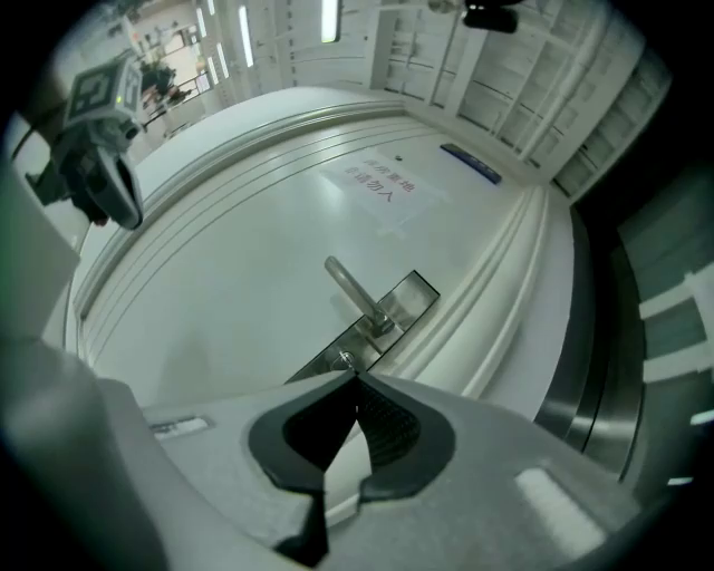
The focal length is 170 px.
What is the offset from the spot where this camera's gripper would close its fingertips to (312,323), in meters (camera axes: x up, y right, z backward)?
(-0.012, -0.067, -0.160)

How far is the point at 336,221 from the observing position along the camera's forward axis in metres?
0.35

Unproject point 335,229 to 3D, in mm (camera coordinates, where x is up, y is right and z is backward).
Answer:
(117, -49, -345)

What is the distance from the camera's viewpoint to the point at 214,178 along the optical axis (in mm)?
434

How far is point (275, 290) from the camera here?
28.6 centimetres

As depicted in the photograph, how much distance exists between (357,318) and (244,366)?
0.21 metres

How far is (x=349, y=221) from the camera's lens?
0.36 meters

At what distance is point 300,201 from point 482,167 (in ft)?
2.44

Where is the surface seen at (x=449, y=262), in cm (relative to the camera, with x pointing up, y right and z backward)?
(4.6, 19.0, -32.5)

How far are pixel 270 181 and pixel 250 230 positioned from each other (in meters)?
0.19

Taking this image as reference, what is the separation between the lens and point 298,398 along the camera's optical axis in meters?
0.07

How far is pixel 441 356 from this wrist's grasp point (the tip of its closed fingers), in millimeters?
178

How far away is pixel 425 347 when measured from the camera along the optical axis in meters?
0.23

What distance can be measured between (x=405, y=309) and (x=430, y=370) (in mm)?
105

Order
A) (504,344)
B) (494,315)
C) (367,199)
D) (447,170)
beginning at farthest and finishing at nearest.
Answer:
1. (447,170)
2. (367,199)
3. (494,315)
4. (504,344)

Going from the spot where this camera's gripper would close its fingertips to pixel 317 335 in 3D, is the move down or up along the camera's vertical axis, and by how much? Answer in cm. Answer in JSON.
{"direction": "down", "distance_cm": 2.9}

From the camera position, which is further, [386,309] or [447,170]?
[447,170]

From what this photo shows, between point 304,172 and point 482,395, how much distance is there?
65.2 centimetres

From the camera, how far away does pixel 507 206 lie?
437mm

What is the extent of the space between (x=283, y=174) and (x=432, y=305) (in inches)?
20.83

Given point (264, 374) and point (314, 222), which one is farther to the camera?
point (314, 222)

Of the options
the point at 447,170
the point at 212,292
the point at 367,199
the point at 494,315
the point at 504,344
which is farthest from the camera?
the point at 447,170

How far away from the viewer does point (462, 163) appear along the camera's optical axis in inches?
20.78

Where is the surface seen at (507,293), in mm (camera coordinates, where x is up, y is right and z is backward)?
(-18, 278, -253)

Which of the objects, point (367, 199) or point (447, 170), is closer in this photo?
point (367, 199)

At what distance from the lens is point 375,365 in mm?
236

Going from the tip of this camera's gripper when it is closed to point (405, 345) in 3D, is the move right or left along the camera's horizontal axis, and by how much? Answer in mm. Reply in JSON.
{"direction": "right", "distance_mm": 82}
